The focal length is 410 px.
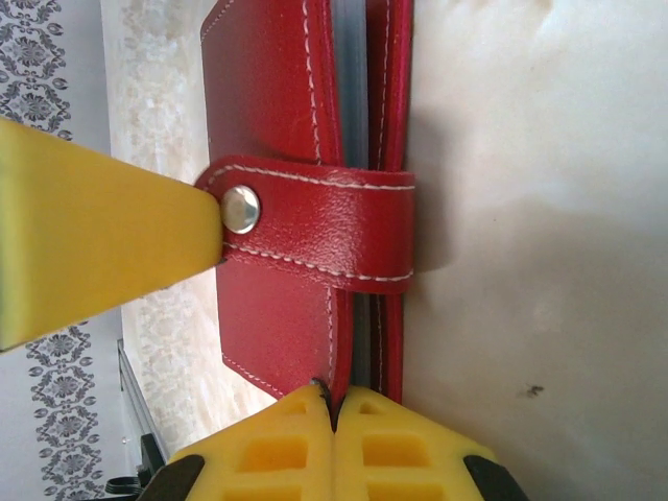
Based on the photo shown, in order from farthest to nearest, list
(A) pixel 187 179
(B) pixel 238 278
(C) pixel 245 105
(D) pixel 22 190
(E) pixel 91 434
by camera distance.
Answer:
(E) pixel 91 434, (A) pixel 187 179, (B) pixel 238 278, (C) pixel 245 105, (D) pixel 22 190

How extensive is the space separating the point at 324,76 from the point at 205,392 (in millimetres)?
200

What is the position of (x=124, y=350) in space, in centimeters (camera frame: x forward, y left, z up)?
(53.6, 27.6, -12.5)

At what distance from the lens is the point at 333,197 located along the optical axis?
6.9 cm

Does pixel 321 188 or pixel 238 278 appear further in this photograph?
pixel 238 278

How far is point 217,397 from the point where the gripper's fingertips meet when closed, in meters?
0.134

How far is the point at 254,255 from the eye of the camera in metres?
0.082

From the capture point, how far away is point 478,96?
69 mm

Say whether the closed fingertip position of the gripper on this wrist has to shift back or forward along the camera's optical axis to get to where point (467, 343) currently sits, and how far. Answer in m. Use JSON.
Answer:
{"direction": "back", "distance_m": 0.018}

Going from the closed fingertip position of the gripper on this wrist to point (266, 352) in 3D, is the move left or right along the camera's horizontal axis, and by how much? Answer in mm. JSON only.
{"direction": "left", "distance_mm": 18}

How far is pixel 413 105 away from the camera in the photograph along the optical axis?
0.267ft

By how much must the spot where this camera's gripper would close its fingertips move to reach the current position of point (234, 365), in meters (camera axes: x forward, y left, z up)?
(0.031, 0.031, 0.002)

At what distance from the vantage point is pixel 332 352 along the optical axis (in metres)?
0.081

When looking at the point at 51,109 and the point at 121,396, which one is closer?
the point at 51,109

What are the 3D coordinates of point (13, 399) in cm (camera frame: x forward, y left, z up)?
(51.6, 40.8, -18.3)

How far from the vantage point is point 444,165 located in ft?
0.251

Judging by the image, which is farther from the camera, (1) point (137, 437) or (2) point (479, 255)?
(1) point (137, 437)

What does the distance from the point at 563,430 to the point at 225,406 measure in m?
0.167

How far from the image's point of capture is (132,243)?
0.237 feet

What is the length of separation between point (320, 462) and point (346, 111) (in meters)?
0.062

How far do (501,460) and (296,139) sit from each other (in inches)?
2.71

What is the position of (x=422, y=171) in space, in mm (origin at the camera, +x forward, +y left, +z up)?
(81, -17, 16)

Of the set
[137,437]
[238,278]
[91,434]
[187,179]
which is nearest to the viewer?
[238,278]

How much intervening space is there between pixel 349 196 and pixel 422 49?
0.035m

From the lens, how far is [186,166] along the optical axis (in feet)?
0.715

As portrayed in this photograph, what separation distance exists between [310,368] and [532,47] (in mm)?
71

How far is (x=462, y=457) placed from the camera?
0.062 m
